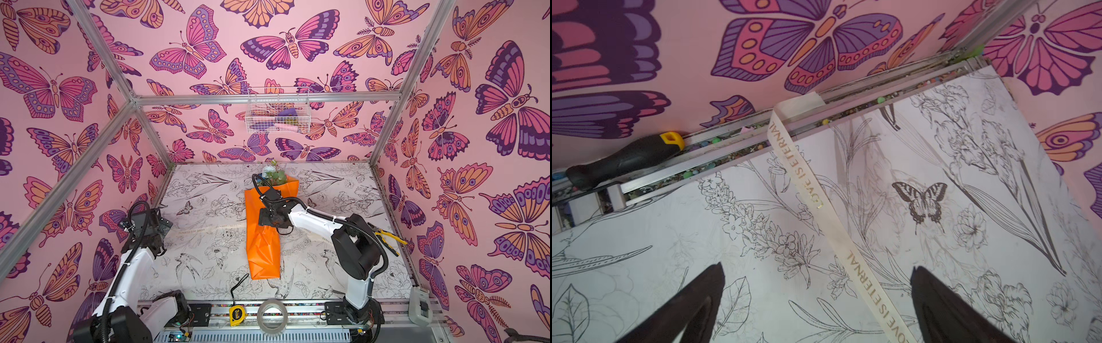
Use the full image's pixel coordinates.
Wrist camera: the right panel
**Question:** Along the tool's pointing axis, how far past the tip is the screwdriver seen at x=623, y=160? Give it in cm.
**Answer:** Close to 12.0 cm.

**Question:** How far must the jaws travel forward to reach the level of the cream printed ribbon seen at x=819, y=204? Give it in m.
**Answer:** The cream printed ribbon seen at x=819, y=204: 0.121 m.

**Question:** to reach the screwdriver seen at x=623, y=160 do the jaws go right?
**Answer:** no

